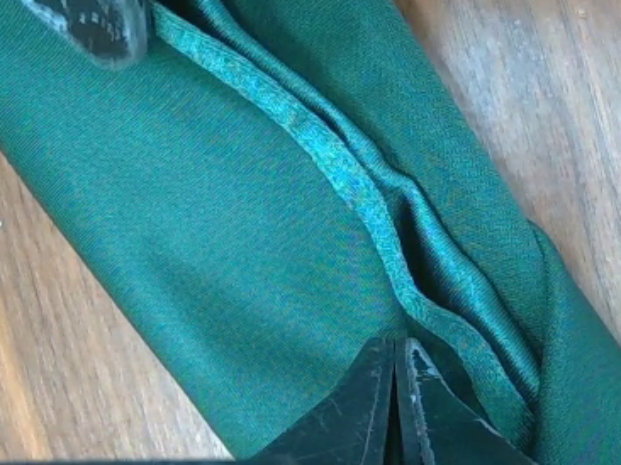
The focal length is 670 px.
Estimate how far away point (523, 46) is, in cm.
14.7
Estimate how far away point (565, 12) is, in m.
0.145
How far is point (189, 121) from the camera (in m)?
0.148
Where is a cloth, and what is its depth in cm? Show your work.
Position in the image: (275, 189)
Edge pixels: (115, 300), (430, 65)
Span in pixels = √((430 − 115)² + (300 − 65)²) = 393 px
True span ≈ 9.0 cm
Depth = focal length × true span ÷ span in pixels = 670 × 9.0 ÷ 393 = 15.3 cm
